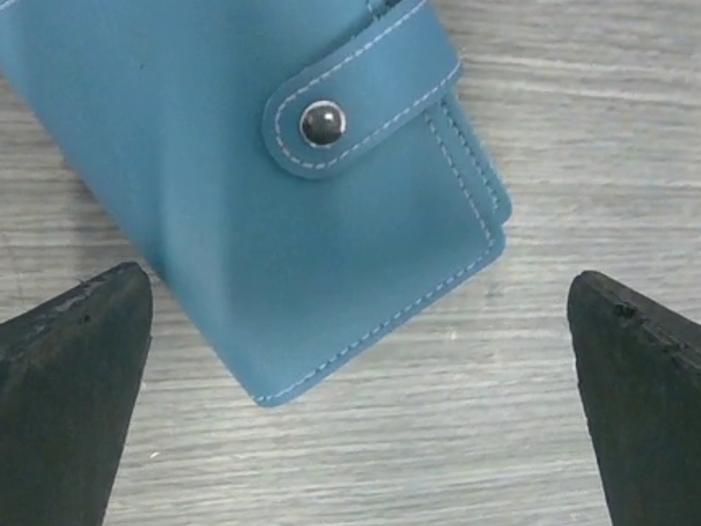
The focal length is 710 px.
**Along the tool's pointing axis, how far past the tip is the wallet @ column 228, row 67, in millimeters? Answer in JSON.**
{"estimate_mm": 26}

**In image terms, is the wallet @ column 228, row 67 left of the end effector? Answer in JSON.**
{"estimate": true}

